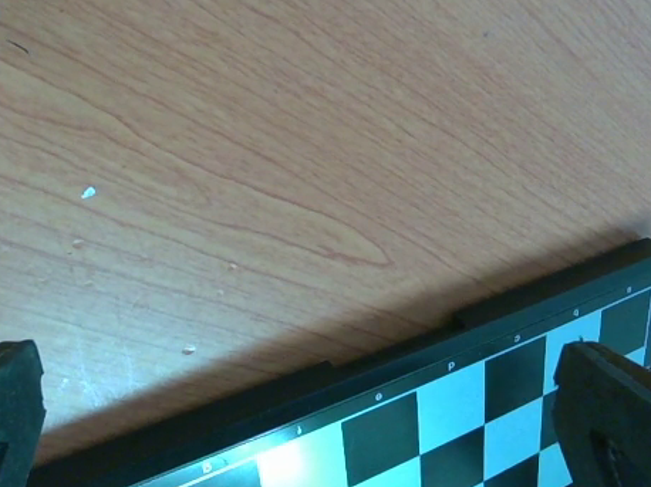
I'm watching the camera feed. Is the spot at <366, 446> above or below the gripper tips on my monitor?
below
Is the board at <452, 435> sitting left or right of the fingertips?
right
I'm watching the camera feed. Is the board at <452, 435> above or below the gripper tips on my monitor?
below
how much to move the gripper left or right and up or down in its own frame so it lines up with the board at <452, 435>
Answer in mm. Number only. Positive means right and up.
[62, -114]
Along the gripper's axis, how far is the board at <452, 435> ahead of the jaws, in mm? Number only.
84
